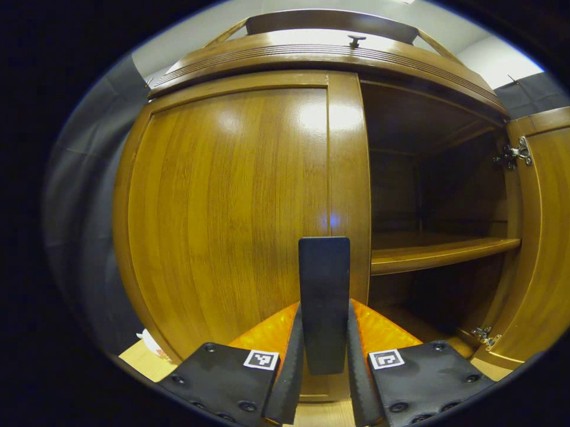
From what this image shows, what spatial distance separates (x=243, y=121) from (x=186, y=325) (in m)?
0.255

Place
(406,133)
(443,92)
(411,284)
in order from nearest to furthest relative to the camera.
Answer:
1. (443,92)
2. (406,133)
3. (411,284)

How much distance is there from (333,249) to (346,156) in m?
0.091

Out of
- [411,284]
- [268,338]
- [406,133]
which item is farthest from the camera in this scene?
[411,284]

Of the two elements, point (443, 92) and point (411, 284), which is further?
point (411, 284)

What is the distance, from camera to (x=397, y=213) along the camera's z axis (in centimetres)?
44.9

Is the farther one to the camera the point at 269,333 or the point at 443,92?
the point at 443,92

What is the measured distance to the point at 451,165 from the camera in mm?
293

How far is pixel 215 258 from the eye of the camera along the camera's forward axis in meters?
0.160

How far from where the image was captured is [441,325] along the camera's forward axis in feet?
0.851

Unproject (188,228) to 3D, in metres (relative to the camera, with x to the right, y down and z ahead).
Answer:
(-0.092, 0.015, 0.162)

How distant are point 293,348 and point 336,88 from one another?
240 millimetres

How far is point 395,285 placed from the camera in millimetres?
459

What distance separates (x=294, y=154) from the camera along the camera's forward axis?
15.5cm

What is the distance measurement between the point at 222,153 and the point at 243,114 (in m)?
0.047

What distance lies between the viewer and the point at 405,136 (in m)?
0.301

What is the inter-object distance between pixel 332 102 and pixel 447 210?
0.388m

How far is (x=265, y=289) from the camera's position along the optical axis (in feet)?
0.509

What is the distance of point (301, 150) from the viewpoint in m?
0.154

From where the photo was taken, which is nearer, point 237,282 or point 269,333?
point 269,333

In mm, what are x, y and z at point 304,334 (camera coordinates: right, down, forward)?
(9, 97, 109)

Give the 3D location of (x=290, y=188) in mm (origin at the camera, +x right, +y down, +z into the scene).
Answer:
(4, -23, 155)

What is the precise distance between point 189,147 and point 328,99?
0.474 feet
